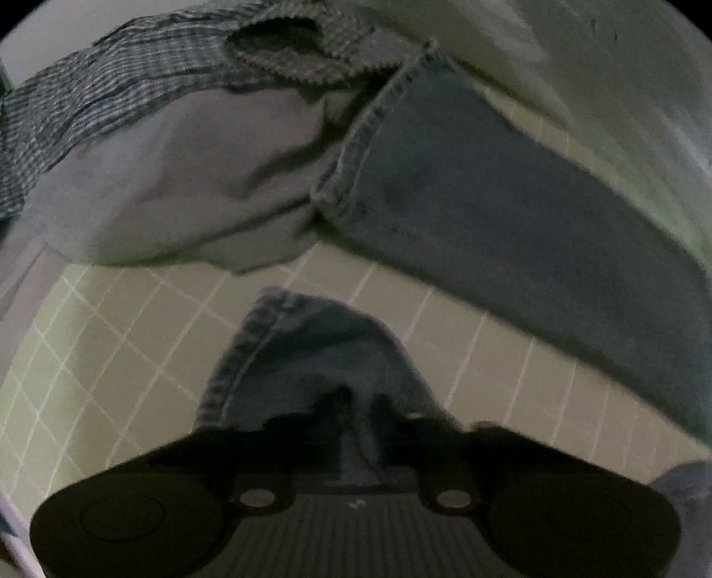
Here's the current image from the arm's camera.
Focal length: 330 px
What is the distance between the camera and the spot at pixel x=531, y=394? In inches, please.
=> approx. 6.2 in
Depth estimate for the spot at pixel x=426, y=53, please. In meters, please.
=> approx. 0.199 m
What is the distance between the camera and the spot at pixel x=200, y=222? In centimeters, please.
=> approx. 17.2 cm
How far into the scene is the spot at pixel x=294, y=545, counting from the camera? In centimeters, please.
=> approx. 4.6 cm
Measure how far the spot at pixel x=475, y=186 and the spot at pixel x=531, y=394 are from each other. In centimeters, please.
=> approx. 13.7 cm
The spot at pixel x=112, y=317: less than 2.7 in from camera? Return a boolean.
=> false
